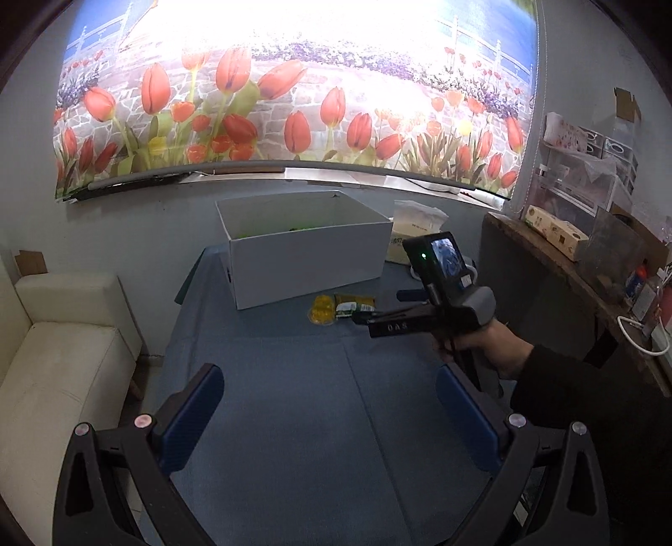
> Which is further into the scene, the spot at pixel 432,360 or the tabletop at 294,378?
The spot at pixel 432,360
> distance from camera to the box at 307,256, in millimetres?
395 mm
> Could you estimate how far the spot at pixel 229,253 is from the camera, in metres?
0.342 m
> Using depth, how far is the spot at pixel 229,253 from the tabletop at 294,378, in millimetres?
192 mm
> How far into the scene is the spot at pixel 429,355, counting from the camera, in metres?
0.352 m
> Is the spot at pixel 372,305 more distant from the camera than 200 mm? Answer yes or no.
Yes
